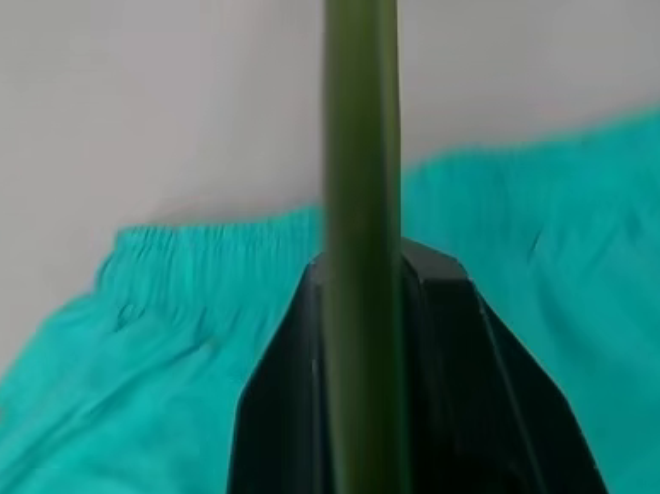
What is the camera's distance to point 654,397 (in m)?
0.167

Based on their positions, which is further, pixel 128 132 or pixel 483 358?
pixel 128 132

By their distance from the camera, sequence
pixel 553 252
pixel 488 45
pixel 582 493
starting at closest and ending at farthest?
pixel 582 493 → pixel 553 252 → pixel 488 45

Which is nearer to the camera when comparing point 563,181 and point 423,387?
point 423,387

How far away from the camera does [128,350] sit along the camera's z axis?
7.71 inches

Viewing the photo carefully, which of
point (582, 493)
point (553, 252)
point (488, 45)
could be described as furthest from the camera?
point (488, 45)

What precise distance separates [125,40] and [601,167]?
0.640 ft

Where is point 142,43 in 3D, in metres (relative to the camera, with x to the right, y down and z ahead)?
(-0.078, -0.085, 0.273)

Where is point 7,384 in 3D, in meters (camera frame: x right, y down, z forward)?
(-0.101, 0.043, 0.206)

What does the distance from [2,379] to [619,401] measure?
194mm

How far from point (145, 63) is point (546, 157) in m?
0.164

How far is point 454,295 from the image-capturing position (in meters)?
0.075

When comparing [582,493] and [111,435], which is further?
[111,435]

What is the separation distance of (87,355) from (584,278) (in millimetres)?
141

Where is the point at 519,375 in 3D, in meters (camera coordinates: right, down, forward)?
(0.019, 0.013, 0.070)

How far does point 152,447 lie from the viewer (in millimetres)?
193

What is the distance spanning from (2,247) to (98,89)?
0.074 m

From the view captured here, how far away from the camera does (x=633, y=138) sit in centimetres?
19.1

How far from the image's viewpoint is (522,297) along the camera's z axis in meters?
0.180

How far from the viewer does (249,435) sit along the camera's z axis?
0.222ft

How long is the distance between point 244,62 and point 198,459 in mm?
147

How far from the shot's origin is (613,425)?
166mm

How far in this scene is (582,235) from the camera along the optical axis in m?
0.184
